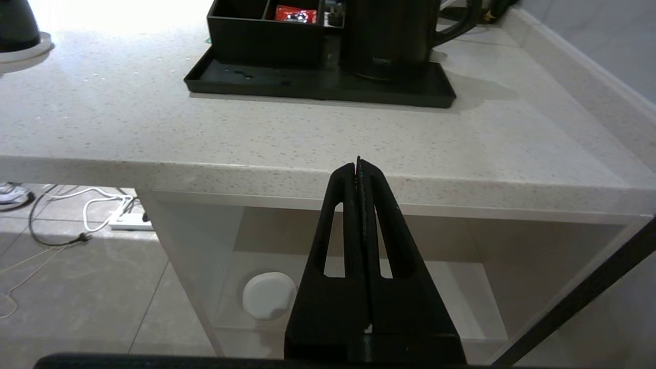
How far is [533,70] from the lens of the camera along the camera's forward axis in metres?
0.528

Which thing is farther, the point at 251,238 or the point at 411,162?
the point at 251,238

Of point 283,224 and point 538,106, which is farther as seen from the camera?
point 283,224

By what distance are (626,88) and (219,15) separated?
55.9cm

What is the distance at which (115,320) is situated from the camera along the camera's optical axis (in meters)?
1.041

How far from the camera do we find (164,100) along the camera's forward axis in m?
0.391

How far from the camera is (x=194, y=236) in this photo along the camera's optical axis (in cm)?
49.2

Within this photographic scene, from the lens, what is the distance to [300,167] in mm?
332

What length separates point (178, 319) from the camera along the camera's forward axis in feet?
3.452

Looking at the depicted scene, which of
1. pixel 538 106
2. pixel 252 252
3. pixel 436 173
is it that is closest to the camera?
pixel 436 173

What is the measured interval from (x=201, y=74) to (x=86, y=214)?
4.076 ft

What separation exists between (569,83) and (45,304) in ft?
4.972

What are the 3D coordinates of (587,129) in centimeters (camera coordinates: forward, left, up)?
(41.2, -32.6, 7.4)

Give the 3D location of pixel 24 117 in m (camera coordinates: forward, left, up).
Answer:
(0.355, 0.332, 0.077)

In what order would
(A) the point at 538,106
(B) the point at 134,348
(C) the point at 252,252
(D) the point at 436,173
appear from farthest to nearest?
(B) the point at 134,348, (C) the point at 252,252, (A) the point at 538,106, (D) the point at 436,173

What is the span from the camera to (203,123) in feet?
1.202

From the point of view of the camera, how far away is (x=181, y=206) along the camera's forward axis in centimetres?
43.9

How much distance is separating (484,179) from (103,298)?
124.3cm

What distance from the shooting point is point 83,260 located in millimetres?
1186

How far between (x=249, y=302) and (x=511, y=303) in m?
0.480

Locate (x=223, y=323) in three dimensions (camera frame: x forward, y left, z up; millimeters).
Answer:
(591, 190, -243)

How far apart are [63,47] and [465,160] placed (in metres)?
0.577

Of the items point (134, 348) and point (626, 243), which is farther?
point (134, 348)
